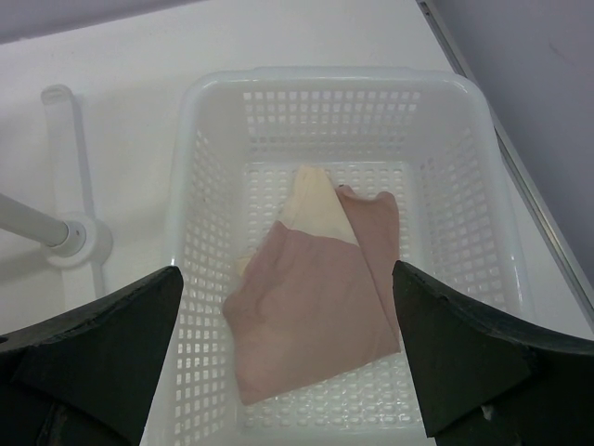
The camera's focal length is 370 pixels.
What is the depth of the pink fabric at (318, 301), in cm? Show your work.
Actual size ~ 13.7 cm
Edge pixels: (295, 230), (341, 372)
Size in pixels = sqrt((341 - 295)**2 + (372 - 230)**2) = 149 px
Distance from the camera = focal length * actual size / size in pixels = 370 * 13.7 / 149 = 34.0 cm
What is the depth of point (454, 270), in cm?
33.2
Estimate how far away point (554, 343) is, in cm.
6.8
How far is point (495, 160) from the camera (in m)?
0.299
